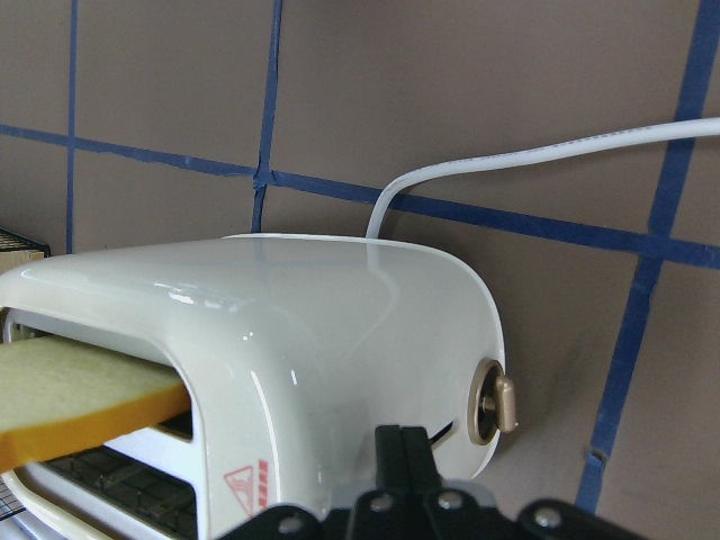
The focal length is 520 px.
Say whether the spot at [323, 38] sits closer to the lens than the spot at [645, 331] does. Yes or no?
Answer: No
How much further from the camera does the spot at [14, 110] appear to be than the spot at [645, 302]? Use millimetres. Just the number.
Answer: 300
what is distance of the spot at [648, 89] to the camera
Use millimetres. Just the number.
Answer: 229
